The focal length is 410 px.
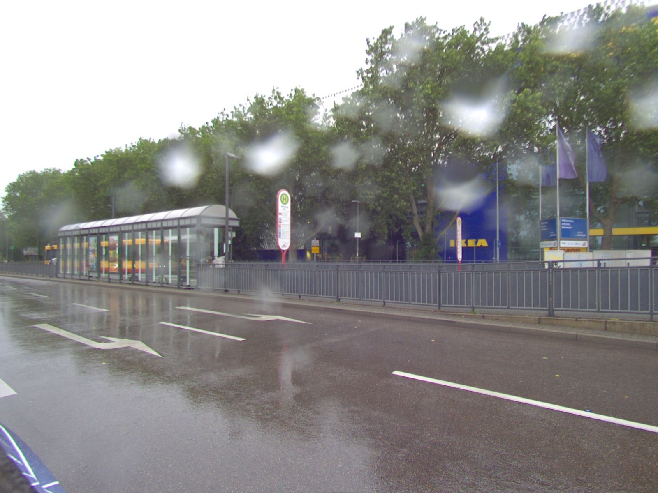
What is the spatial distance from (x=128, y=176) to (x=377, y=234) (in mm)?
34948

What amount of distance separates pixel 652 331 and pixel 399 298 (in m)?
4.52

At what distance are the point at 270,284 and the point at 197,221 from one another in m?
4.72

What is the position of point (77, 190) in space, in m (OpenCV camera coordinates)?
(-38.64, -8.32, 64.55)

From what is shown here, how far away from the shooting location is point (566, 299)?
6.87 m

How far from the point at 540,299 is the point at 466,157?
879 inches

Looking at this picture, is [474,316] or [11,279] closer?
[474,316]

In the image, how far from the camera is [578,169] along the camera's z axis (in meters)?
32.8

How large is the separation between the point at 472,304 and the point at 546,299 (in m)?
1.34

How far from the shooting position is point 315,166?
38.1 metres

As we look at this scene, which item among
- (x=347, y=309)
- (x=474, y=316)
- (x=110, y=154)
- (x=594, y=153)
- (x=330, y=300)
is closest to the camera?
(x=474, y=316)

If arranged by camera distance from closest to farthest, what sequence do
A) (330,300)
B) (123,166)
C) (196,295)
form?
(330,300), (196,295), (123,166)

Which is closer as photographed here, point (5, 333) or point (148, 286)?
point (5, 333)

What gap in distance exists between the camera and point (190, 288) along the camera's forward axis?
1668 cm

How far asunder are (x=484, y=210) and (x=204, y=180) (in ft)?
124

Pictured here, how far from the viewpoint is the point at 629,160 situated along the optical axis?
2861 centimetres

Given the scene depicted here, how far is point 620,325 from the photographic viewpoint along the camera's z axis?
6.22 metres

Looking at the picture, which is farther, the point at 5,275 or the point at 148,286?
the point at 5,275

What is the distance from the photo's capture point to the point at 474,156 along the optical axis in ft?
90.0

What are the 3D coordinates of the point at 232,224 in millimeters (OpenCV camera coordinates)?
(-3749, -822, 16116)

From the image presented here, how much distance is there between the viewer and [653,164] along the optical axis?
2782cm

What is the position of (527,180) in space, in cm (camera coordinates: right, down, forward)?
(1792, -579, 3634)

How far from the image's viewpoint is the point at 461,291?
26.9 ft
